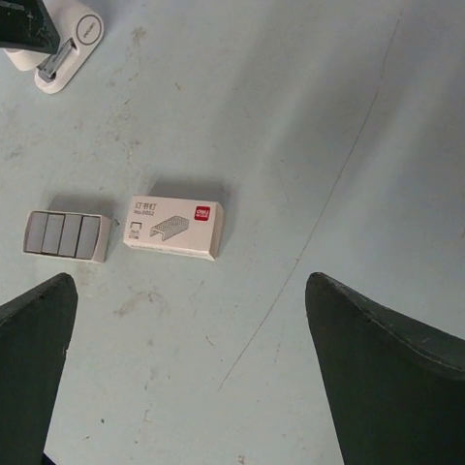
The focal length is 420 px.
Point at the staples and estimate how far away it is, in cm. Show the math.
Location: (68, 235)
Edges: (63, 257), (70, 212)
Size in the image = √((70 − 63)² + (257 − 212)²) = 46 px
Real size ≈ 2.9 cm
Depth = focal length × real size / size in the image = 420 × 2.9 / 46 = 26.5 cm
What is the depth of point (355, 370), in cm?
10.4
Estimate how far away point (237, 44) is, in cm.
27.0
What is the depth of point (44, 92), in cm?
31.3
